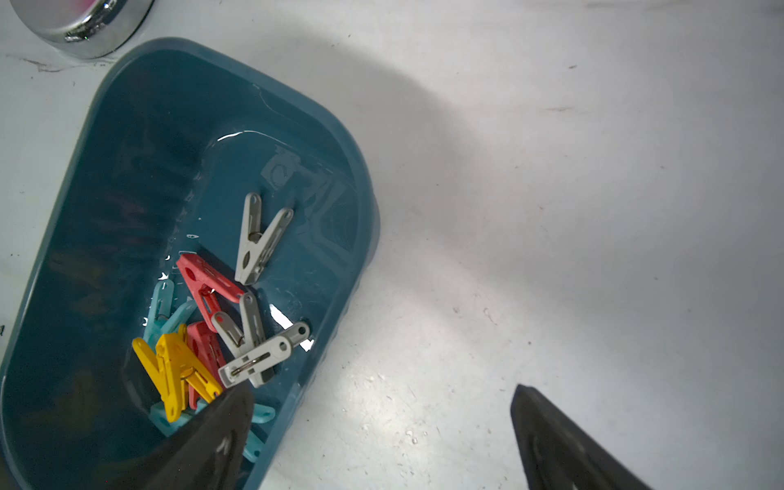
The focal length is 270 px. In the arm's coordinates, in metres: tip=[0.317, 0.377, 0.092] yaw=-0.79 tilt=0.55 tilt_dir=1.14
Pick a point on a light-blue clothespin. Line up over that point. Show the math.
Light-blue clothespin: at (161, 324)
Spot straight below the gripper: (410, 340)
Gap right in the picture ~ -0.186 m
Gap up in the picture ~ 0.000 m
Picture right, in the arm's axes = (cos(yaw), sin(yaw)) = (cos(-0.79), sin(-0.79)) = (0.704, -0.710)
Picture up, in the arm's axes = (-sin(yaw), cos(yaw)) = (0.710, 0.704)
Move = gap right * picture right + gap up * picture up = -0.186 * (0.704, -0.710) + 0.000 * (0.710, 0.704) = (-0.131, 0.132) m
Target = tip + move = (0.317, 0.377) + (-0.131, 0.132) = (0.186, 0.509) m
Length of the move = sqrt((-0.131)**2 + 0.132**2) = 0.186 m
Lined up to begin with (within 0.02 m)? 0.186 >= 0.02, so no
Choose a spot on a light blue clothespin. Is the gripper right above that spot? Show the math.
Light blue clothespin: at (262, 412)
Spot straight below the gripper: (410, 340)
Gap right in the picture ~ -0.103 m
Gap up in the picture ~ -0.053 m
Picture right, in the arm's axes = (cos(yaw), sin(yaw)) = (cos(-0.79), sin(-0.79)) = (0.704, -0.710)
Picture up, in the arm's axes = (-sin(yaw), cos(yaw)) = (0.710, 0.704)
Move = gap right * picture right + gap up * picture up = -0.103 * (0.704, -0.710) + (-0.053) * (0.710, 0.704) = (-0.110, 0.036) m
Target = tip + move = (0.317, 0.377) + (-0.110, 0.036) = (0.207, 0.413) m
Length of the move = sqrt((-0.110)**2 + 0.036**2) = 0.116 m
Lined up (within 0.02 m)? 0.116 >= 0.02, so no
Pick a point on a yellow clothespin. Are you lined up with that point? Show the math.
Yellow clothespin: at (172, 366)
Spot straight below the gripper: (410, 340)
Gap right in the picture ~ -0.160 m
Gap up in the picture ~ -0.023 m
Picture right, in the arm's axes = (cos(yaw), sin(yaw)) = (cos(-0.79), sin(-0.79)) = (0.704, -0.710)
Picture up, in the arm's axes = (-sin(yaw), cos(yaw)) = (0.710, 0.704)
Move = gap right * picture right + gap up * picture up = -0.160 * (0.704, -0.710) + (-0.023) * (0.710, 0.704) = (-0.129, 0.097) m
Target = tip + move = (0.317, 0.377) + (-0.129, 0.097) = (0.188, 0.474) m
Length of the move = sqrt((-0.129)**2 + 0.097**2) = 0.161 m
Lined up (within 0.02 m)? 0.161 >= 0.02, so no
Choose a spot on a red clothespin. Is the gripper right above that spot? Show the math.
Red clothespin: at (205, 281)
Spot straight below the gripper: (410, 340)
Gap right in the picture ~ -0.143 m
Gap up in the picture ~ 0.030 m
Picture right, in the arm's axes = (cos(yaw), sin(yaw)) = (cos(-0.79), sin(-0.79)) = (0.704, -0.710)
Picture up, in the arm's axes = (-sin(yaw), cos(yaw)) = (0.710, 0.704)
Move = gap right * picture right + gap up * picture up = -0.143 * (0.704, -0.710) + 0.030 * (0.710, 0.704) = (-0.079, 0.123) m
Target = tip + move = (0.317, 0.377) + (-0.079, 0.123) = (0.238, 0.500) m
Length of the move = sqrt((-0.079)**2 + 0.123**2) = 0.146 m
Lined up (within 0.02 m)? 0.146 >= 0.02, so no
